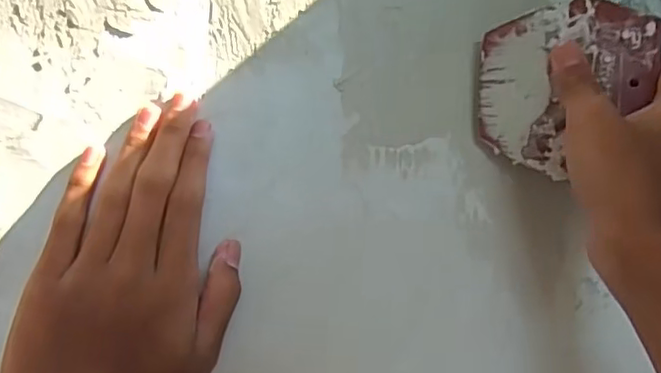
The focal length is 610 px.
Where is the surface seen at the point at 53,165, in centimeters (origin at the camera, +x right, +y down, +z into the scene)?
(-13.8, -1.0, 30.3)

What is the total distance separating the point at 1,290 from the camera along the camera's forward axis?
29.5cm

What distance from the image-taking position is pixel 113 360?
270mm

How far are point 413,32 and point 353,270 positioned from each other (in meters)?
0.14

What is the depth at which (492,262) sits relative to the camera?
0.36 metres

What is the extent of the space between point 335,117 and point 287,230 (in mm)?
69

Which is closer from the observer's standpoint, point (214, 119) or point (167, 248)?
point (167, 248)

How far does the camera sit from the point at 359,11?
1.133ft

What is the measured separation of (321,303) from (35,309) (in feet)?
0.46

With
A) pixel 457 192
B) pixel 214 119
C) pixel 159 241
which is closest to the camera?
pixel 159 241

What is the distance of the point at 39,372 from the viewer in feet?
0.88

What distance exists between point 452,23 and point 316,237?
0.498 ft

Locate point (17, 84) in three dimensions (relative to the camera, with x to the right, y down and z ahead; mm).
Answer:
(-153, -50, 298)

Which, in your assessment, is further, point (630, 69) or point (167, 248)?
point (630, 69)

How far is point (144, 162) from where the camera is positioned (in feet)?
0.97

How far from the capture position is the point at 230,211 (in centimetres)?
32.3

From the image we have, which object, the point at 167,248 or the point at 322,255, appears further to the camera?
the point at 322,255

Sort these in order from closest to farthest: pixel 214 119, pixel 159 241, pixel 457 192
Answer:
pixel 159 241 → pixel 214 119 → pixel 457 192

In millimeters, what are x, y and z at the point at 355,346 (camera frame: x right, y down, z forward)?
(14, 89, 339)

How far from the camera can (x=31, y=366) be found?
0.27 metres

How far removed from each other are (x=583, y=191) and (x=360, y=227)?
120 millimetres

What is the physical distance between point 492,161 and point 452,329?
0.334 feet

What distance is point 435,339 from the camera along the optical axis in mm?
350
